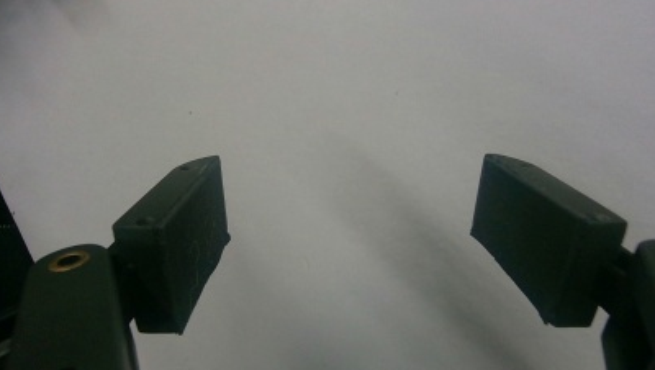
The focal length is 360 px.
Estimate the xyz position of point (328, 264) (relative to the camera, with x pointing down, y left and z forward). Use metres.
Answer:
(0.032, 0.000, 0.145)

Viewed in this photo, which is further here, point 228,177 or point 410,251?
point 228,177

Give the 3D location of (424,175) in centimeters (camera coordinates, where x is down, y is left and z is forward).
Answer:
(-0.4, -4.1, 14.9)

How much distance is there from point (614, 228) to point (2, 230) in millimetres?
277

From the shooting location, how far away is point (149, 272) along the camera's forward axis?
6.9cm

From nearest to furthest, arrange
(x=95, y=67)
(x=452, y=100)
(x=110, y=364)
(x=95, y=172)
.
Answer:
(x=110, y=364)
(x=452, y=100)
(x=95, y=172)
(x=95, y=67)

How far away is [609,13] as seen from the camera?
156mm

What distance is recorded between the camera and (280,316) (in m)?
0.141

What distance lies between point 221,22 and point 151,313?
19.7 centimetres

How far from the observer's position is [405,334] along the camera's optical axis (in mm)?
127

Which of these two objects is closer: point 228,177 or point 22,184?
point 228,177

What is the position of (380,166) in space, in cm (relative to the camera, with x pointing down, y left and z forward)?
(-0.8, -2.3, 15.6)

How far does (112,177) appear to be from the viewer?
193mm

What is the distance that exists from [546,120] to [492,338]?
0.291 ft

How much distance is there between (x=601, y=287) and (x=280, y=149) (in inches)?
5.23

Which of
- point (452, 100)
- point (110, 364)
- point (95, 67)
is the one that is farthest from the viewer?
point (95, 67)

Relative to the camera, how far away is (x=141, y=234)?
67 millimetres

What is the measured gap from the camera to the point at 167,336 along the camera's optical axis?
0.149 m

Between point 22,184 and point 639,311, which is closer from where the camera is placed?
point 639,311

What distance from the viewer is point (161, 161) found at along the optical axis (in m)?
0.188

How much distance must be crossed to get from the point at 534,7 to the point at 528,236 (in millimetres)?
138

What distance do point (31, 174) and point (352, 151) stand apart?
196 mm

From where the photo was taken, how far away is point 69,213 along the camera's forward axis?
0.191 m
